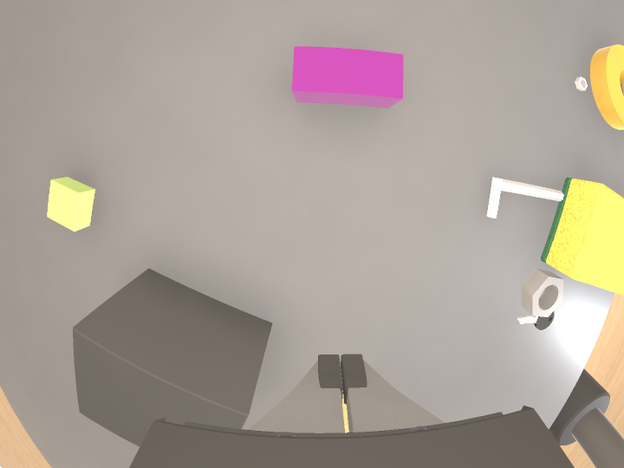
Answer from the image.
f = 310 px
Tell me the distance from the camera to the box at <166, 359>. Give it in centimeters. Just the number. 13.2
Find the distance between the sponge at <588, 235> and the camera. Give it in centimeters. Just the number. 14.5
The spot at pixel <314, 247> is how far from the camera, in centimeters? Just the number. 19.2
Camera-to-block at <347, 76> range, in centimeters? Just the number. 13.6
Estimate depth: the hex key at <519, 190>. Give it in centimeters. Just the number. 17.3
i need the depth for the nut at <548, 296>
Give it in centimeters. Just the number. 19.2
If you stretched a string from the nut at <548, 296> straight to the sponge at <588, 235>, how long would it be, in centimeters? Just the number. 6.7
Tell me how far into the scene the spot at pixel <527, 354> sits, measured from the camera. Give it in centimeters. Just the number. 21.4
